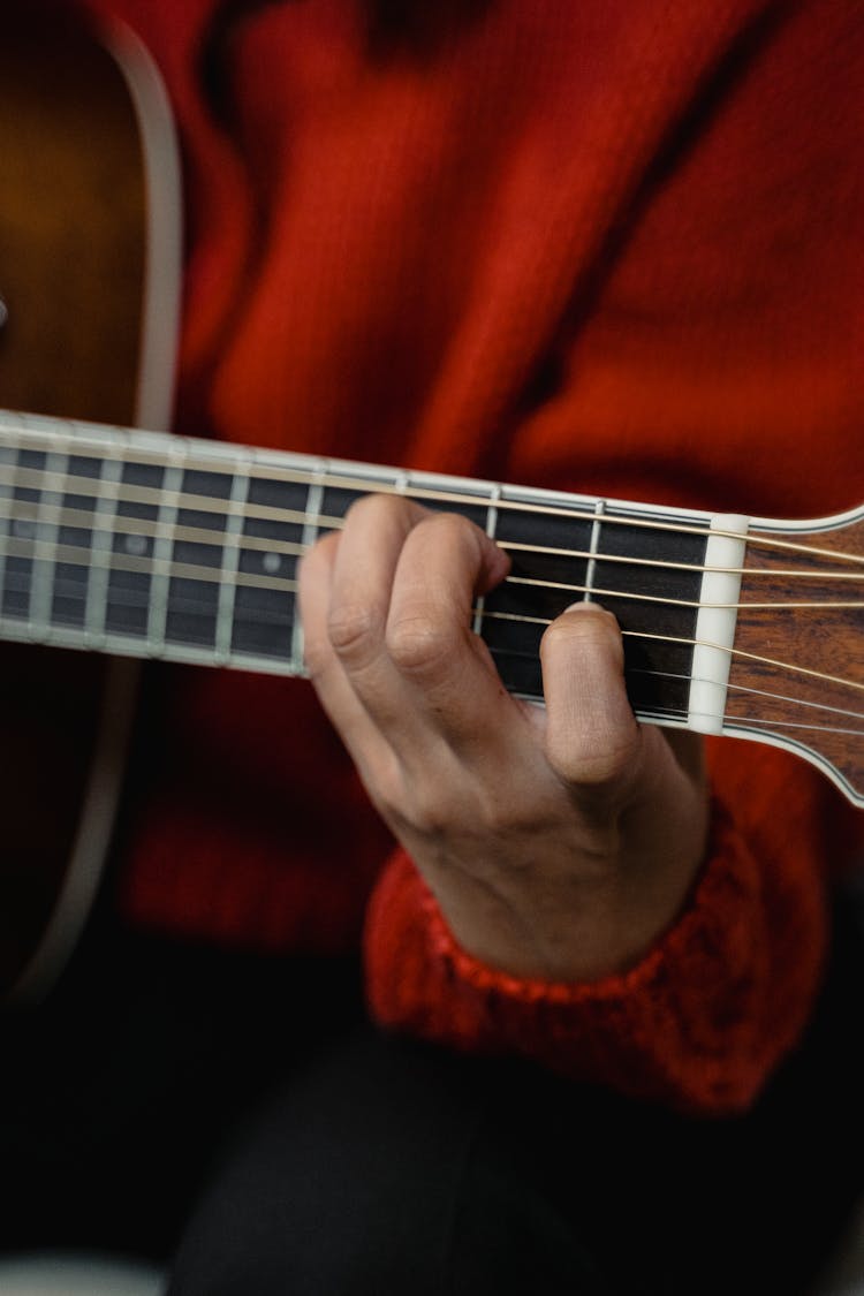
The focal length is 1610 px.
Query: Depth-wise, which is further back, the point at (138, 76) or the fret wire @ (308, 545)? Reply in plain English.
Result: The point at (138, 76) lies farther out.
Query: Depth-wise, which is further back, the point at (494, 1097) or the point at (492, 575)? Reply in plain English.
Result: The point at (494, 1097) lies farther out.
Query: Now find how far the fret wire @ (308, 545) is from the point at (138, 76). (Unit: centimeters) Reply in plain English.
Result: ~15.7 centimetres
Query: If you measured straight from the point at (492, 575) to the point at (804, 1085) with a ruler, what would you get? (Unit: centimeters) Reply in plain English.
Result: roughly 20.3 centimetres
